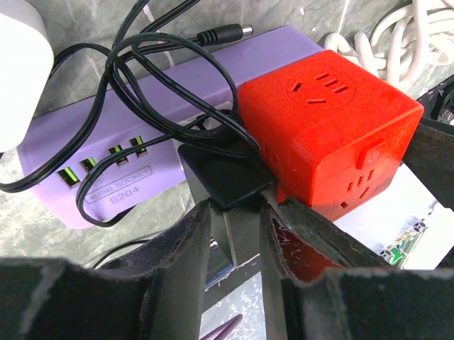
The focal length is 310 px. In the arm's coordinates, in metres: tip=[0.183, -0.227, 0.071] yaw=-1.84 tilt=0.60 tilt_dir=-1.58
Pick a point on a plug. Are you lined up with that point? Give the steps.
Plug: pixel (220, 173)
Spot straight below the gripper: (234, 207)
Error right in the image ≈ -0.003 m
Error up in the image ≈ 0.020 m
Image right, in the arm's axes = (cos(yaw), sin(yaw)) = (cos(-1.84), sin(-1.84)) = (-0.266, -0.964)
Image up, in the arm's axes = (-sin(yaw), cos(yaw)) = (0.964, -0.266)
Move = error right × image right + error up × image up = -0.003 × (-0.266, -0.964) + 0.020 × (0.964, -0.266) = (0.020, -0.002) m
Goal = tip + move = (0.183, -0.227) + (0.020, -0.002) = (0.203, -0.229) m
Distance to move = √(0.020² + (-0.002)²) = 0.02010 m
Lined up (within 0.02 m)? 0.02010 ≥ 0.02, so no
